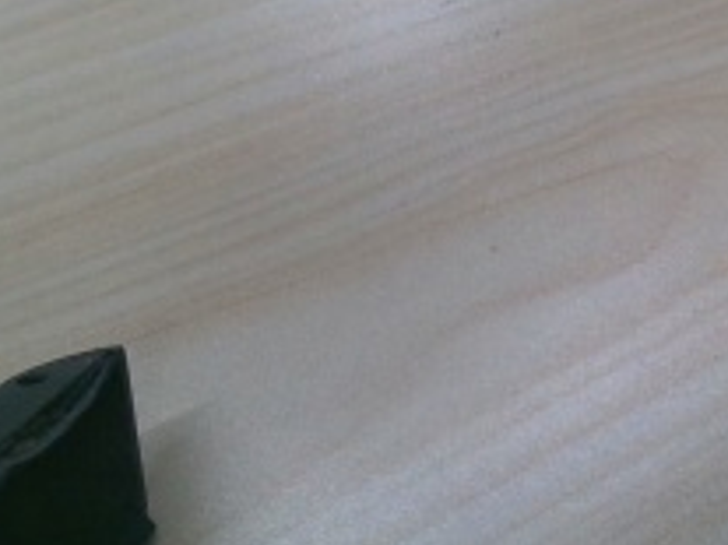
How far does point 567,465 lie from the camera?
0.316 feet

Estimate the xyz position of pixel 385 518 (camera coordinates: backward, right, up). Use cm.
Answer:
(-9.5, 0.3, -3.1)

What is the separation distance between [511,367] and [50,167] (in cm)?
8.1

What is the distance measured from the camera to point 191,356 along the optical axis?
0.359 ft

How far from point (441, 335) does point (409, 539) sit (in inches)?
1.14

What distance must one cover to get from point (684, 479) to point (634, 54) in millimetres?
77

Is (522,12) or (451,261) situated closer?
(451,261)

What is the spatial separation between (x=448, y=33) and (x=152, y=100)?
0.053 m

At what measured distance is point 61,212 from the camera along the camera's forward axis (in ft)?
0.408

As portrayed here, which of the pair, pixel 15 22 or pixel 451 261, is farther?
pixel 15 22

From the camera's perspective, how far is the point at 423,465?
9.8 centimetres

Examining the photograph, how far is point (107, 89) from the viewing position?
0.451 feet

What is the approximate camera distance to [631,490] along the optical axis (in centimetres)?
9.4

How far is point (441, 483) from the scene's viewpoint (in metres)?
0.097

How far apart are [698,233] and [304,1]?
0.082 m

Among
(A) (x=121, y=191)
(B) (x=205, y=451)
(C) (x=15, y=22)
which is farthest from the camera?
(C) (x=15, y=22)

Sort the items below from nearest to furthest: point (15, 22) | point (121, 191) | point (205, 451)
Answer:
1. point (205, 451)
2. point (121, 191)
3. point (15, 22)

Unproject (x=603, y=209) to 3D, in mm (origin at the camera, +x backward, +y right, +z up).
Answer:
(-117, 37, 10)

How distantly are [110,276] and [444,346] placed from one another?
0.051 m

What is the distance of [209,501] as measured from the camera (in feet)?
0.322

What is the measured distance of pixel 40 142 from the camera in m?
0.132

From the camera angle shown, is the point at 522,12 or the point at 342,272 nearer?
the point at 342,272

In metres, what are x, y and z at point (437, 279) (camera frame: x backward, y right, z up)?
(-0.113, 0.011, -0.001)
